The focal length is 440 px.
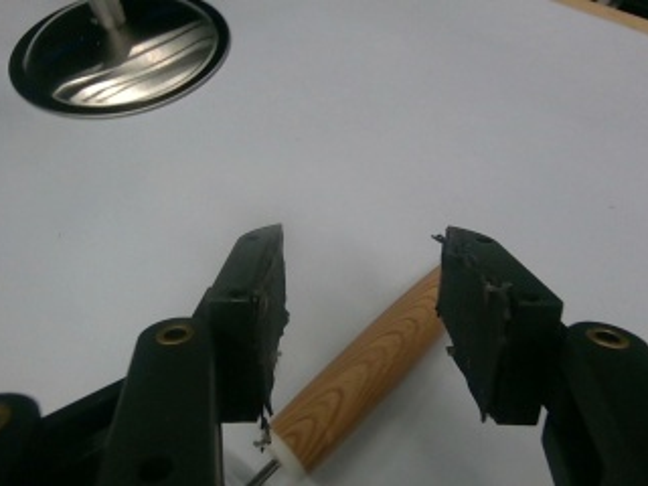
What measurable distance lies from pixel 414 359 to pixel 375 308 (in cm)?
3.5

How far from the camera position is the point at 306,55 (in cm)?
30.1

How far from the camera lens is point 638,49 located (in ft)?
1.004

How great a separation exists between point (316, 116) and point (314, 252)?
0.318ft

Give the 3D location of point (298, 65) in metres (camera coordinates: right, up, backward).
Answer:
(-0.017, 0.119, -0.295)

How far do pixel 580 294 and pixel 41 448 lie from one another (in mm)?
214

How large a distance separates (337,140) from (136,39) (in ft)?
0.539

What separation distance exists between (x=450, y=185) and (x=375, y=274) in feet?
0.230

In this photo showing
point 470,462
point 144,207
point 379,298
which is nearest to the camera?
point 470,462

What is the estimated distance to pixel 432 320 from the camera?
17.5 cm

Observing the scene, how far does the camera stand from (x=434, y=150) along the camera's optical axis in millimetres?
253

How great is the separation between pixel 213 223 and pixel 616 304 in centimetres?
19.5

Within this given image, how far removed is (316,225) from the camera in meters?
0.224

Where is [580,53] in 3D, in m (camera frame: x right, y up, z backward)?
(0.177, 0.131, -0.303)

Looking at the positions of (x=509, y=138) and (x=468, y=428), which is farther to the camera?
(x=509, y=138)

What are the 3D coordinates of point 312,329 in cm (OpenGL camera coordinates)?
(-0.5, -3.8, -19.4)

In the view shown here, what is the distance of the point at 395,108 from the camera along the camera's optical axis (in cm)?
27.2

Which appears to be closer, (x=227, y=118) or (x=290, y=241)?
(x=290, y=241)

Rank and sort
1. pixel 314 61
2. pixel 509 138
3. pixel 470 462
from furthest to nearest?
pixel 314 61, pixel 509 138, pixel 470 462

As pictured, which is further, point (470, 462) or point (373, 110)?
point (373, 110)

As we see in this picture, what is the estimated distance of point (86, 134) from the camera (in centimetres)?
25.9

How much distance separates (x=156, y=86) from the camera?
277mm

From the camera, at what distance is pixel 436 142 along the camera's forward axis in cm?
25.6
